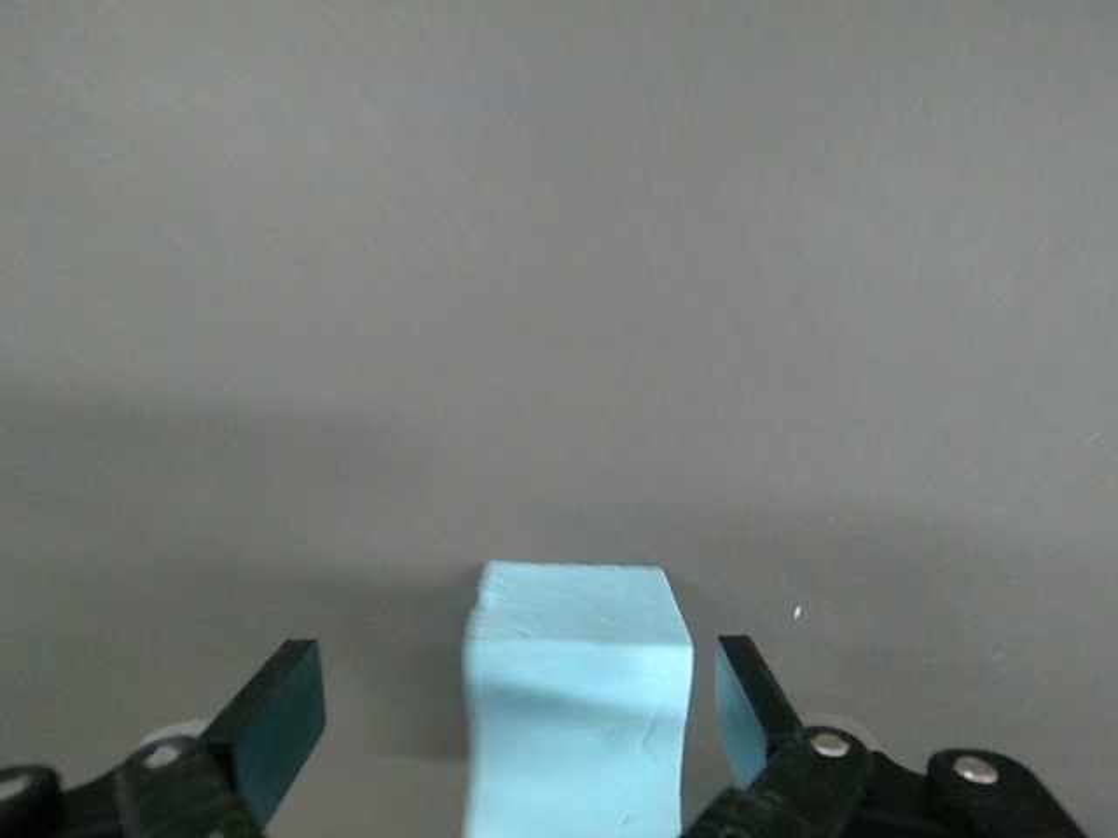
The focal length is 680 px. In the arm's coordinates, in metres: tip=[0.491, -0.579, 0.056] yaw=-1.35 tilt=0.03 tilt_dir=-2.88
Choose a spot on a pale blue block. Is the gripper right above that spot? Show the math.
Pale blue block: pixel (577, 655)
Spot straight below the gripper: (525, 656)
Error right in the image ≈ 0.013 m
Error up in the image ≈ 0.000 m
Image right, in the arm's axes = (cos(yaw), sin(yaw)) = (cos(-1.35), sin(-1.35)) = (0.219, -0.976)
Image up, in the arm's axes = (-sin(yaw), cos(yaw)) = (0.976, 0.219)
Move = error right × image right + error up × image up = 0.013 × (0.219, -0.976) + 0.000 × (0.976, 0.219) = (0.003, -0.013) m
New position = tip + move = (0.491, -0.579) + (0.003, -0.013) = (0.494, -0.592) m
Distance to move = √(0.003² + (-0.013)²) = 0.013 m
Lined up (within 0.02 m)? 0.013 < 0.02, so yes
